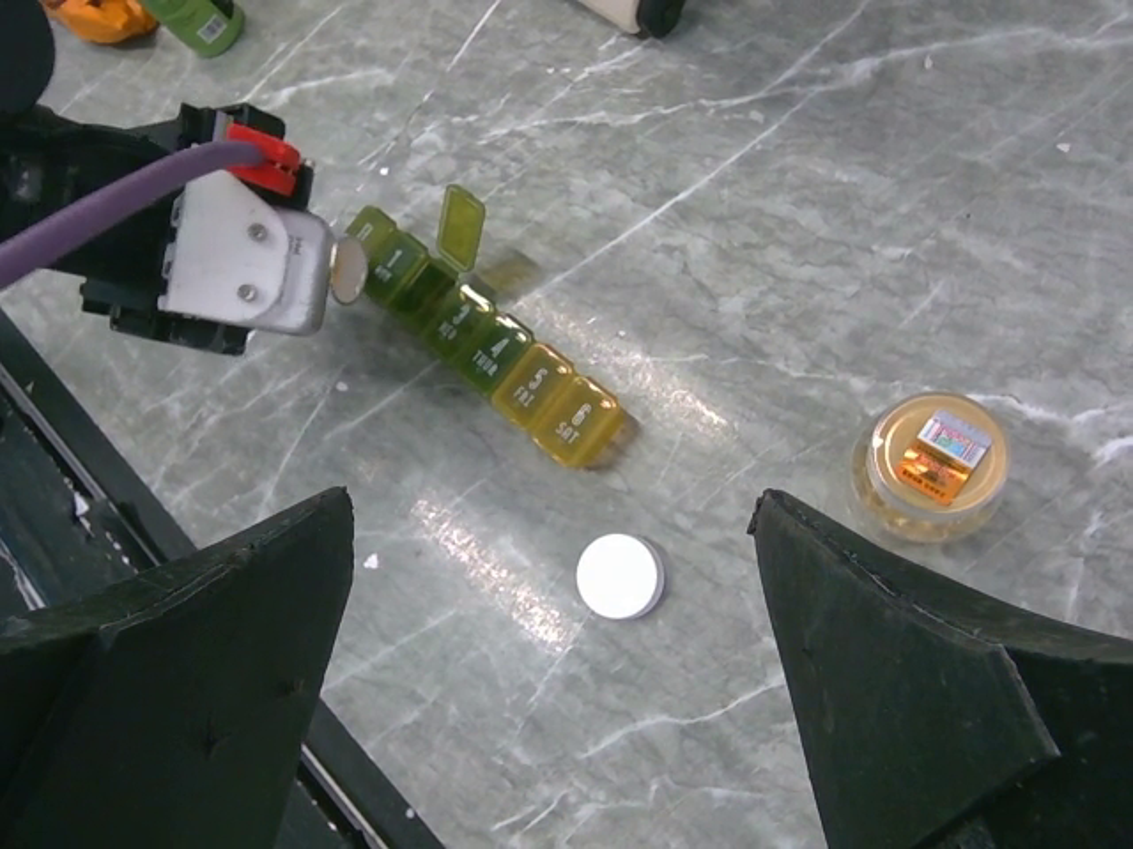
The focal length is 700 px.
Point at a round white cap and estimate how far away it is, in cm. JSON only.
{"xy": [620, 565], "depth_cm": 32.1}
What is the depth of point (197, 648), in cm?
8.8
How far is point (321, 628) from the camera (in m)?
0.130
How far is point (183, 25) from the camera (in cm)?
49.7
